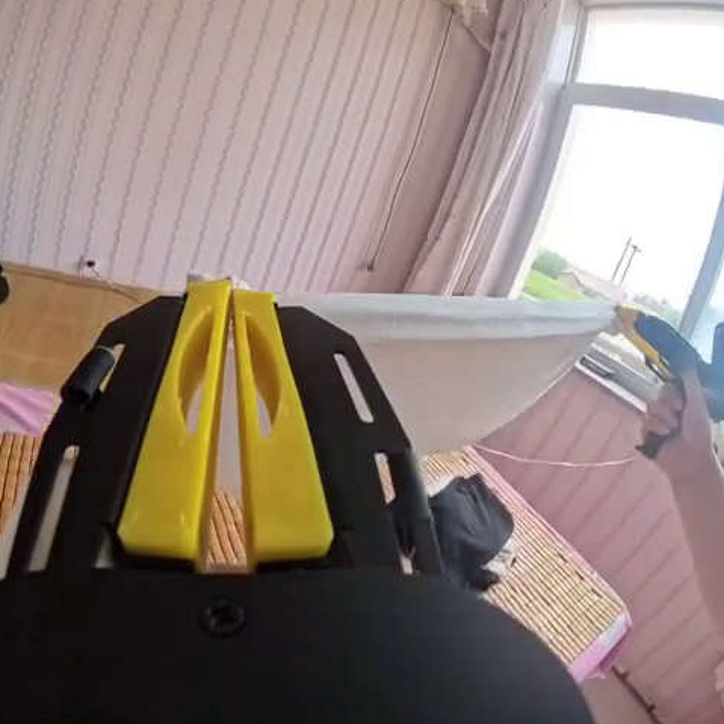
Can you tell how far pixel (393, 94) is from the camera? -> about 208.6cm
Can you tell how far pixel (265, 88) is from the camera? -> about 172.3cm
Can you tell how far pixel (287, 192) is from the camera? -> about 210.9cm
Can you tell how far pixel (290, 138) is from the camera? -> about 194.0cm
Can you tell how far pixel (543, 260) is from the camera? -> about 250.3cm
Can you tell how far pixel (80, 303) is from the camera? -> about 151.3cm
